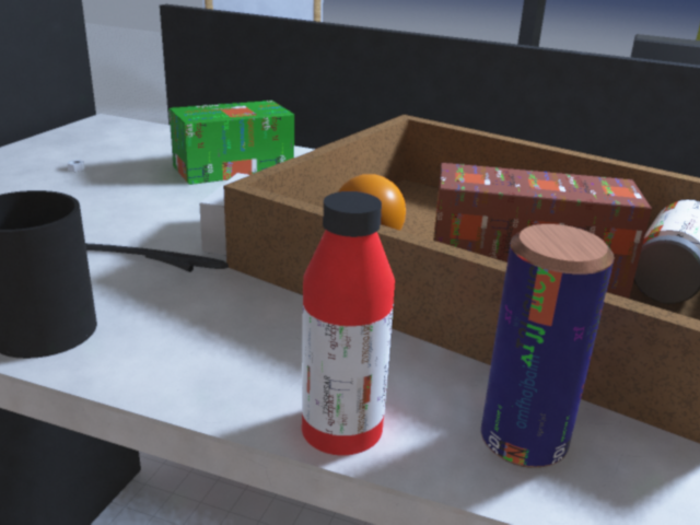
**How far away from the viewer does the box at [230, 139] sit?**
77.1 cm

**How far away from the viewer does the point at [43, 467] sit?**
107.1 cm

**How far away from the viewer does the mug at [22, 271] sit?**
44.5 cm

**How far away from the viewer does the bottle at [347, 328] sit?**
36.1 cm

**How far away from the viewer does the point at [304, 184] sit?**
64.2 cm

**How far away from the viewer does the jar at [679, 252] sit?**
54.0 cm

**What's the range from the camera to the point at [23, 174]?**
77.8 cm

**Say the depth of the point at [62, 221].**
45.0 cm

